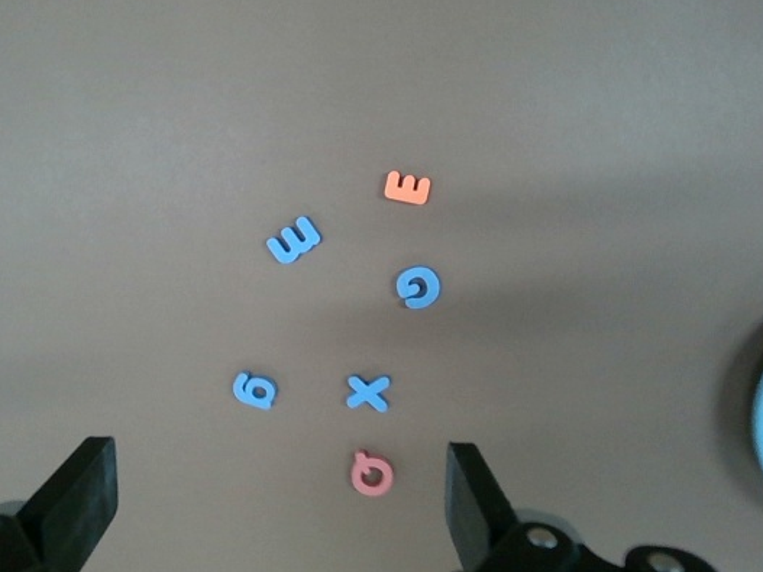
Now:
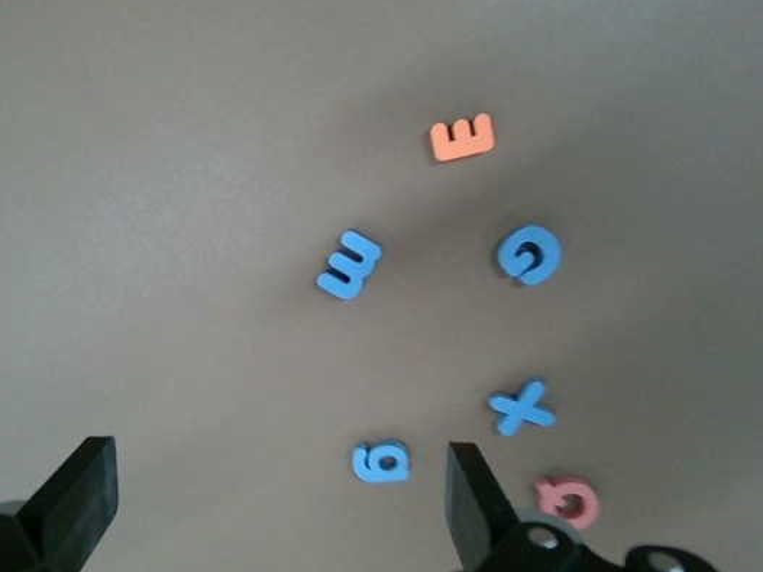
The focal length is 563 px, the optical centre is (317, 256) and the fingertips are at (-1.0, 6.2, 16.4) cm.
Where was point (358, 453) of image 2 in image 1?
[241, 377]
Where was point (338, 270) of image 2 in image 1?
[285, 240]
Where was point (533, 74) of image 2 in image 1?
[471, 167]
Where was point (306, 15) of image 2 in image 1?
[340, 59]
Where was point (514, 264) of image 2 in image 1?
[405, 289]
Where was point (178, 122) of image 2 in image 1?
[220, 89]
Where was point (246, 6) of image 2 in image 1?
[303, 34]
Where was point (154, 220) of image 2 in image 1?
[171, 148]
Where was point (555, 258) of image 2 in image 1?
[433, 296]
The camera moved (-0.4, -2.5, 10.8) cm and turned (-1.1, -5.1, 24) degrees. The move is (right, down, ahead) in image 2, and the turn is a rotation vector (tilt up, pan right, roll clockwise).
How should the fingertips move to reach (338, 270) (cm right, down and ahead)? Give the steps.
Same point in image 1: (285, 240)
Lens distortion: small
With the camera's turn undone = (285, 240) rotated by (1.1, 5.1, -24) degrees = (328, 234)
Shift in y = 234 − 270 = -36 px
Pixels from centre = 234 − 256 = -22 px
Depth = (focal length × move down − pixels from centre × move ahead) / shift = (563 × (-2.5) − (-22) × 10.8) / (-36) = (-1407.5 − (-237.6)) / (-36) = -1169.9 / (-36) = 32.5 cm
Right of the camera = (x − centre x) × depth / focal length = (338 − 317) × 32.5 / 563 = 1.2 cm
Down from the camera = (y − centre y) × depth / focal length = (270 − 256) × 32.5 / 563 = 0.8 cm
Offset = (right, down, depth) − fingertips = (1.2, 0.8, 32.5) − (-1.0, 6.2, 16.4) = (2.2, -5.4, 16.1) cm
If I closed now, would that point be between the fingertips? no
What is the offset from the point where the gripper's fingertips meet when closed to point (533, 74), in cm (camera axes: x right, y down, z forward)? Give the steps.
Same point in image 1: (471, 167)
Lens distortion: small
With the camera's turn undone = (471, 167) rotated by (1.1, 5.1, -24) degrees = (472, 87)
Shift in x = 472 − 533 = -61 px
Pixels from centre = 472 − 317 = 155 px
Depth = (focal length × move right − pixels from centre × move ahead) / shift = (563 × (-0.4) − 155 × 10.8) / (-61) = (-225.2 − 1674) / (-61) = -1899.2 / (-61) = 31.1 cm
Right of the camera = (x − centre x) × depth / focal length = (533 − 317) × 31.1 / 563 = 11.9 cm
Down from the camera = (y − centre y) × depth / focal length = (74 − 256) × 31.1 / 563 = -10.1 cm
Offset = (right, down, depth) − fingertips = (11.9, -10.1, 31.1) − (-1.0, 6.2, 16.4) = (12.9, -16.3, 14.7) cm
If I closed now, would that point be between the fingertips? no
